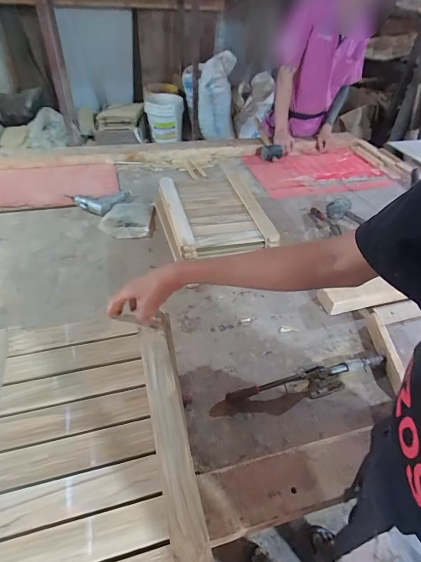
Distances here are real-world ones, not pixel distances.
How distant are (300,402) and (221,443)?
20.0 centimetres

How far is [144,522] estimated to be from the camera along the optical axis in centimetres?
41.8

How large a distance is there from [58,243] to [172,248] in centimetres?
38.4

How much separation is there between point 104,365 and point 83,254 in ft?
2.054

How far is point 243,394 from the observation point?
0.745 meters

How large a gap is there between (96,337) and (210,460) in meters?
0.323

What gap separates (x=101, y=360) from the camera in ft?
1.881

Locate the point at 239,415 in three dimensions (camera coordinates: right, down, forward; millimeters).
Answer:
(62, 285, 729)

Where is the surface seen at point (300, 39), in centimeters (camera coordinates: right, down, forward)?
(38.4, -103.5, 146.8)

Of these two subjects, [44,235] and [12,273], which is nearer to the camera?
[12,273]

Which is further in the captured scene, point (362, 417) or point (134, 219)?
point (134, 219)

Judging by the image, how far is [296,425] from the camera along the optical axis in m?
0.729

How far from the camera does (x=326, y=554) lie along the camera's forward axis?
3.736 ft

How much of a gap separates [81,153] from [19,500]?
4.760 ft

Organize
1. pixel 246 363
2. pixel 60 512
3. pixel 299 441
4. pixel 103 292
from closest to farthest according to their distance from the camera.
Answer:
pixel 60 512, pixel 299 441, pixel 246 363, pixel 103 292

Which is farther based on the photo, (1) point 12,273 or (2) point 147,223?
(2) point 147,223

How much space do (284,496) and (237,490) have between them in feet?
0.262

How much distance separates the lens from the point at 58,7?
84.95 inches

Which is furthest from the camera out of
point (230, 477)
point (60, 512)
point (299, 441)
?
point (299, 441)

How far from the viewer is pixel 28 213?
1.239m

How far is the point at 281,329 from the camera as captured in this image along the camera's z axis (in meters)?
0.905

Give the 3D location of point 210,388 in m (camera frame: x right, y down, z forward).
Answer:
(-0.001, 0.241, 0.769)

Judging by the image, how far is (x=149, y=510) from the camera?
16.83 inches
